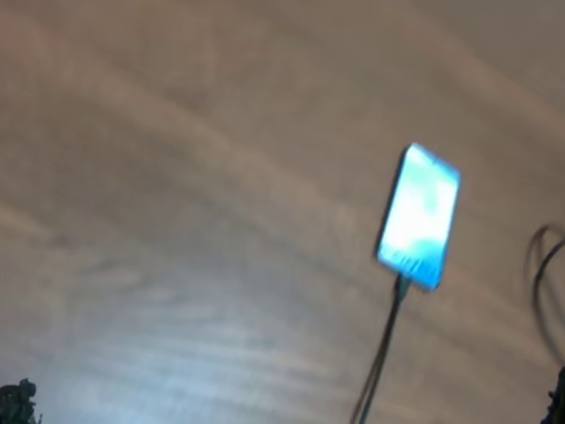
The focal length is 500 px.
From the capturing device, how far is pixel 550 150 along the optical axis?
2.330 feet

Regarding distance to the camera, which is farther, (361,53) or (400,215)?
(361,53)

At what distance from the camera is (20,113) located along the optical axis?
15.59 inches

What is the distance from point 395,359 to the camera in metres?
0.450

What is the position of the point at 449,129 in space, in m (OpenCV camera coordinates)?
(0.206, -0.102, 0.629)

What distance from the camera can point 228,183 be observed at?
1.485 ft

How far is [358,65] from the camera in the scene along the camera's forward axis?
1.979ft

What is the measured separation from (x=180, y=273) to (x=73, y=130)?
0.145 m

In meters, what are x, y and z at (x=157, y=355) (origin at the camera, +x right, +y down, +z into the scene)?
(-0.092, 0.105, 0.362)

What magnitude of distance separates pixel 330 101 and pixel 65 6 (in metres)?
0.274

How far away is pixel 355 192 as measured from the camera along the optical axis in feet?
1.692

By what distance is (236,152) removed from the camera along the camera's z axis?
47.2 cm

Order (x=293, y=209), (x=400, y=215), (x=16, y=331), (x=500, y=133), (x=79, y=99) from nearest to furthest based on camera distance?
(x=16, y=331) → (x=79, y=99) → (x=293, y=209) → (x=400, y=215) → (x=500, y=133)

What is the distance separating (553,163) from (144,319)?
0.597 metres

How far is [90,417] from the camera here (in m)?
0.326

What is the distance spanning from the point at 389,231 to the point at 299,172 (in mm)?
107

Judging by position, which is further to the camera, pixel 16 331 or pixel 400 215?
pixel 400 215

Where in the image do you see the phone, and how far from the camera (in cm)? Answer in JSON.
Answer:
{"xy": [418, 215], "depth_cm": 53.1}
